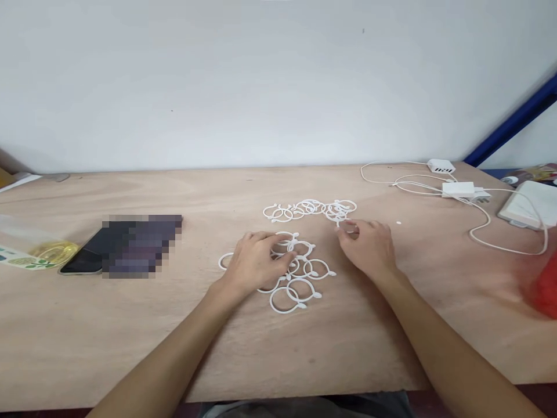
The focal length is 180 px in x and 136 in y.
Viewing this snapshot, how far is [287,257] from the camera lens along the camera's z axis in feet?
0.925

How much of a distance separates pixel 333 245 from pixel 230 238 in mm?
208

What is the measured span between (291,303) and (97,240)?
41.0cm

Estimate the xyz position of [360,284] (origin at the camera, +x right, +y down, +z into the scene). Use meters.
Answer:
(0.131, 0.162, 0.292)

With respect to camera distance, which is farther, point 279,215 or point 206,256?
point 279,215

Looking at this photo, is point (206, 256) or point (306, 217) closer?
point (206, 256)

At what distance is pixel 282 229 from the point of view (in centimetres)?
38.0

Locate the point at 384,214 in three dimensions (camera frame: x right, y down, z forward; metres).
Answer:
(0.244, 0.017, 0.417)

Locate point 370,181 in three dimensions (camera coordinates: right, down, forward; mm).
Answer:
(265, -105, 521)

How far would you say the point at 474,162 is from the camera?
0.597 metres

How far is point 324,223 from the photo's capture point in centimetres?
39.6

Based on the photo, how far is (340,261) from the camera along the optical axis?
1.068 ft

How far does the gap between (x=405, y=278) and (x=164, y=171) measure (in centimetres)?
69.6

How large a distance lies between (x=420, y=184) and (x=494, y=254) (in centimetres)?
26.5

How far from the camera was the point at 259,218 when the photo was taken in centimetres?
40.6

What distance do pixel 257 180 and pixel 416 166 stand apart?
0.522 meters

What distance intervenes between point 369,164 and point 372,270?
0.485 m

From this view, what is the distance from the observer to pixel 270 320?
253mm

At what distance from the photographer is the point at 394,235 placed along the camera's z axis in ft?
1.220

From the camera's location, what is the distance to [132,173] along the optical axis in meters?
0.557
